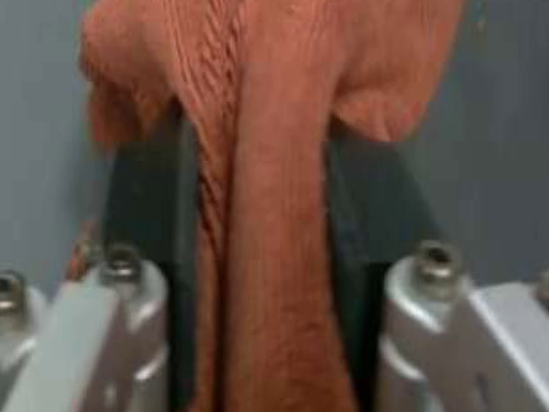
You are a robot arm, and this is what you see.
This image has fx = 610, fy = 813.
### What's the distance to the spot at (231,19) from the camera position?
12.5 centimeters

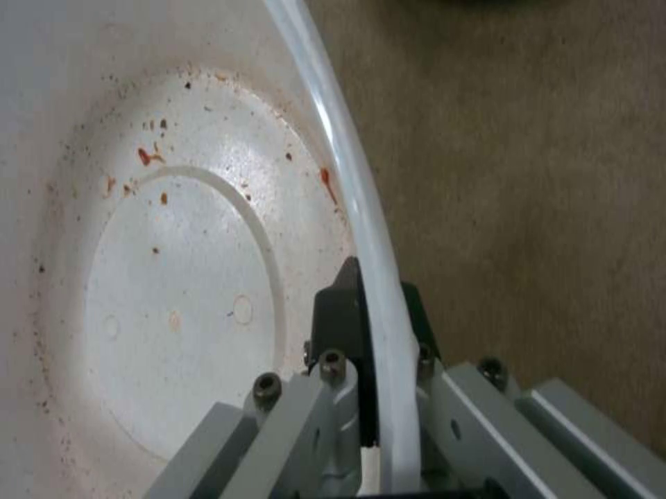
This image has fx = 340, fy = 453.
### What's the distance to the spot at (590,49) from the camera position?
53.4 centimeters

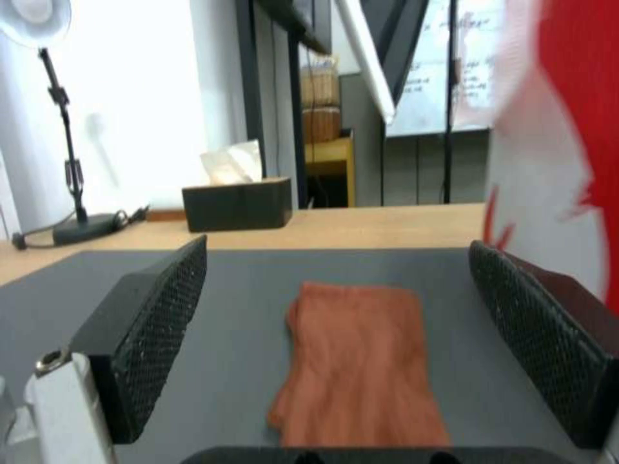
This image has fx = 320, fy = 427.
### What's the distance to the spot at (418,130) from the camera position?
215.7 centimeters

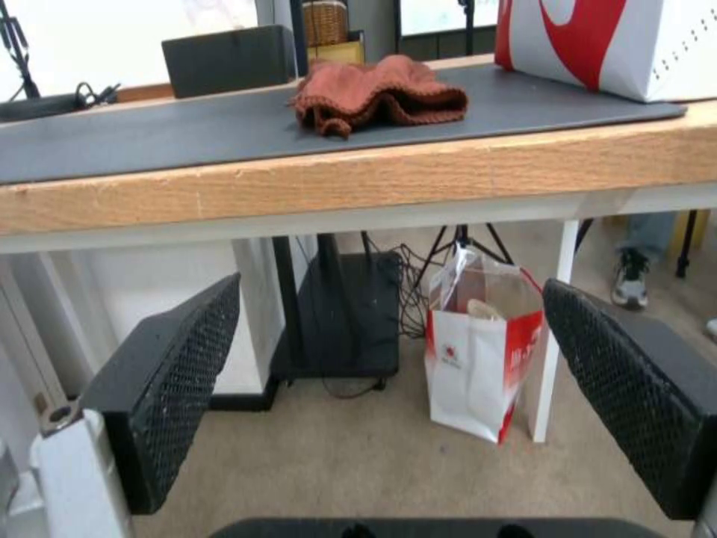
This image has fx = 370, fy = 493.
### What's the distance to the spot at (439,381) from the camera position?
100.2 centimeters

